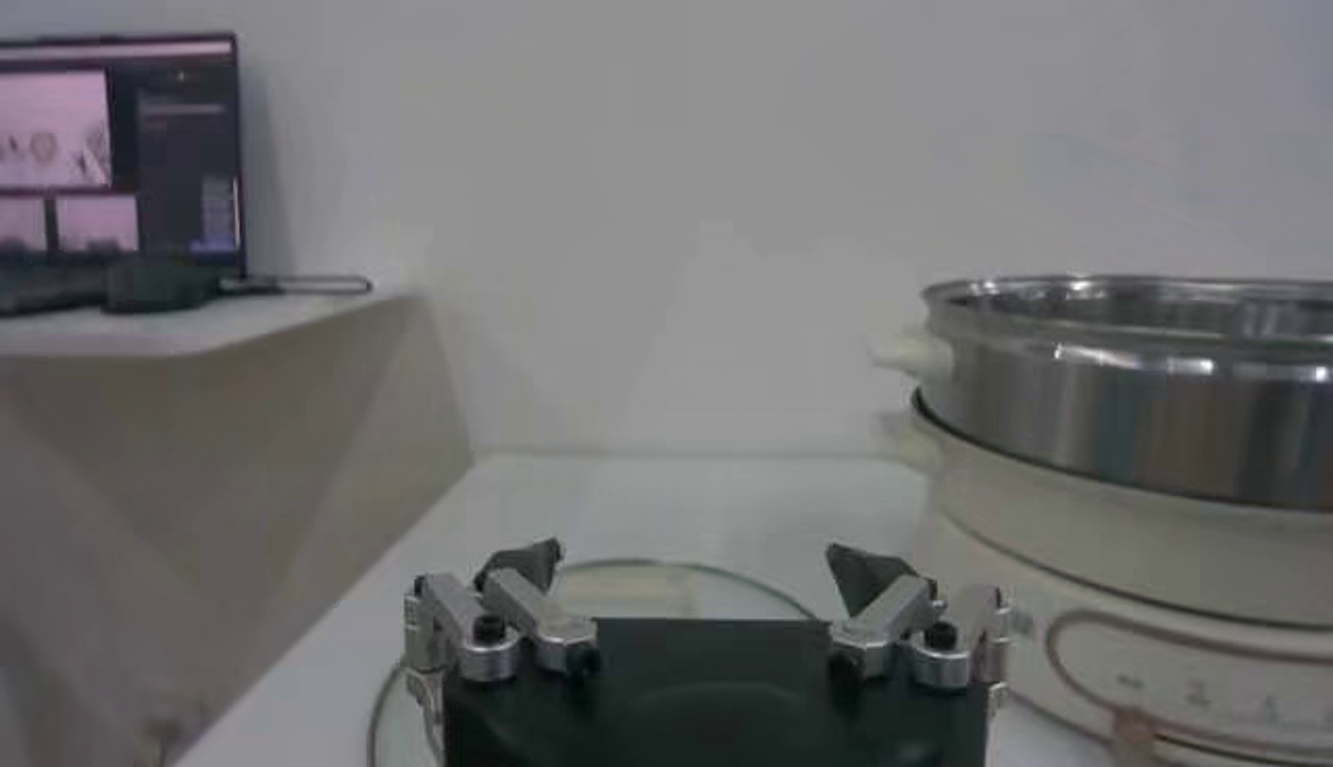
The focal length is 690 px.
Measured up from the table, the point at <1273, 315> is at 19.5 cm.
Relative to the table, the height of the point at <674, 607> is 0.0 cm.
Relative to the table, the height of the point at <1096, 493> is 14.4 cm.
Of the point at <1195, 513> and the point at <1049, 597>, the point at <1195, 513> is higher.
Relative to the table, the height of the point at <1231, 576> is 11.6 cm.
